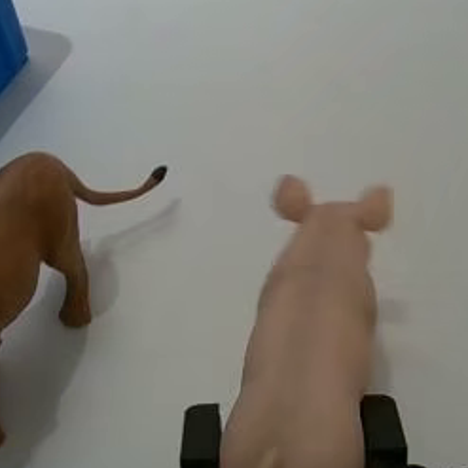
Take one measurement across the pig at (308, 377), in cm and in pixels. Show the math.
True size ≈ 2.8 cm
Edge pixels: (242, 373), (369, 381)
Size in the image = √((369 - 242)² + (381 - 373)²) = 127 px
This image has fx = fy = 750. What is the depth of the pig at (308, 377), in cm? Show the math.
Depth = focal length × true size / size in the image = 750 × 2.8 / 127 = 16.5 cm
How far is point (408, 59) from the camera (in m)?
0.302
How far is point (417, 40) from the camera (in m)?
0.310
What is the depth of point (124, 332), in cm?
22.3
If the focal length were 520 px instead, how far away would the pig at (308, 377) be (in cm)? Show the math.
Depth = focal length × true size / size in the image = 520 × 2.8 / 127 = 11.5 cm
